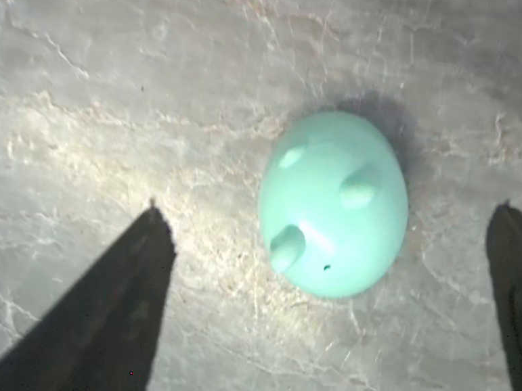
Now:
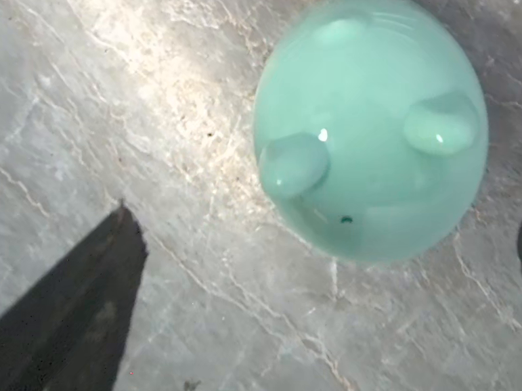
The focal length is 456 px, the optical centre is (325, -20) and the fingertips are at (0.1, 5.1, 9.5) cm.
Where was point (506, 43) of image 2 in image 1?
[407, 113]
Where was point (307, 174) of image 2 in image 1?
[295, 250]
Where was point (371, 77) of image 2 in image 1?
[314, 178]
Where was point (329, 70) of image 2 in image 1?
[291, 184]
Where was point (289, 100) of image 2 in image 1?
[275, 208]
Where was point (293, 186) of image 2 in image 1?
[289, 260]
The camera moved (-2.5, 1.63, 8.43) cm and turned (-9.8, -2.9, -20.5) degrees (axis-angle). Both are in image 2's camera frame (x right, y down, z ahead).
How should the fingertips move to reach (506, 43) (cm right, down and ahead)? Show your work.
In image 1: (407, 113)
Lens distortion: small
Without the rotation = (407, 113) rotated by (9.8, 2.9, 20.5) degrees = (390, 57)
Disparity in x = 390 - 506 = -116 px
Pixels from centre = 390 - 325 = 65 px
Depth = (focal length × move right - pixels from centre × move ahead) / disparity = (456 × (-2.5) - 65 × 8.43) / (-116) = (-1140 - 547.95) / (-116) = -1687.95 / (-116) = 14.6 cm
Right of the camera = (x - centre x) × depth / focal length = (506 - 325) × 14.6 / 456 = 5.8 cm
Down from the camera = (y - centre y) × depth / focal length = (43 - (-20)) × 14.6 / 456 = 2.0 cm
From the fingertips = (right, down, depth) - fingertips = (5.8, 2.0, 14.6) - (0.1, 5.1, 9.5) = (5.7, -3.1, 5.1) cm
Between the fingers? no
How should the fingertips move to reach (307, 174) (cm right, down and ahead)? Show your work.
In image 1: (295, 250)
Lens distortion: small, but non-square pixels can throw off triangulation
Depth ≈ 9.8 cm
Right of the camera ≈ -0.4 cm
Down from the camera ≈ 3.9 cm
From the fingertips = (right, down, depth) - fingertips = (-0.4, 3.9, 9.8) - (0.1, 5.1, 9.5) = (-0.5, -1.2, 0.3) cm
Between the fingers? maybe
